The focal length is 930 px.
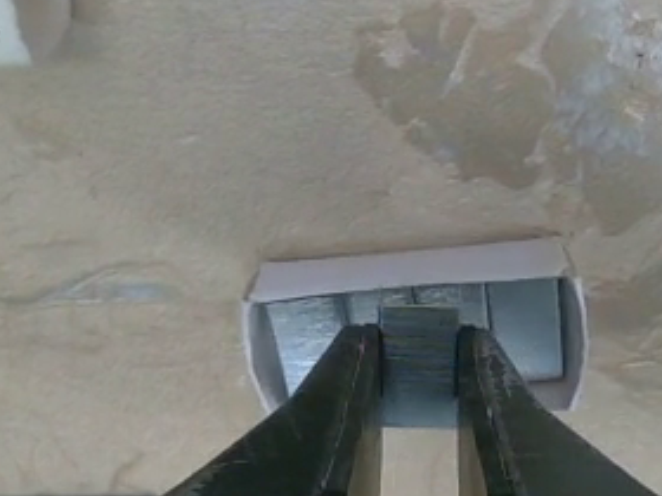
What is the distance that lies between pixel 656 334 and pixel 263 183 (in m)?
0.08

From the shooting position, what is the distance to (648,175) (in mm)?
153

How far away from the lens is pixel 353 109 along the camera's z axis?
153 mm

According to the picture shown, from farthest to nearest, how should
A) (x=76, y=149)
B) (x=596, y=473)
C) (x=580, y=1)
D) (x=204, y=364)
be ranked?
(x=204, y=364) > (x=76, y=149) > (x=580, y=1) > (x=596, y=473)

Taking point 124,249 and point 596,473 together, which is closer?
point 596,473

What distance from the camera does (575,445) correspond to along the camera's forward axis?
92mm

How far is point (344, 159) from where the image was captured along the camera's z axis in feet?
0.52

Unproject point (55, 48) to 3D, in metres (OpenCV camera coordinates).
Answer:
(-0.044, -0.032, 0.153)

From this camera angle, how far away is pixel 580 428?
183 mm

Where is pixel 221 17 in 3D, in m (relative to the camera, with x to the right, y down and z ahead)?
(-0.017, -0.036, 0.147)

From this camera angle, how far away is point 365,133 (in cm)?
15.5

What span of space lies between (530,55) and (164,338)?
0.287ft

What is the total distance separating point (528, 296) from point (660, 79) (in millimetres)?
42

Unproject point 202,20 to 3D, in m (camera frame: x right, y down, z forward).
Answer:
(-0.020, -0.036, 0.148)

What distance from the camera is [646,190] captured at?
15.4 cm

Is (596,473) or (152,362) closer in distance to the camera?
(596,473)

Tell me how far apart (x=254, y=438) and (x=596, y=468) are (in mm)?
35

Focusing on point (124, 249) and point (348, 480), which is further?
point (124, 249)

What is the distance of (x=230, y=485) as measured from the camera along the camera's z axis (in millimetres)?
85

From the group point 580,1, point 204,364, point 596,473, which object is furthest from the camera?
point 204,364

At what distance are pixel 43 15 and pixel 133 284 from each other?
0.06 metres

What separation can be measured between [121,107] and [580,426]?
10.6 centimetres

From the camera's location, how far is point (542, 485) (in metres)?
0.08
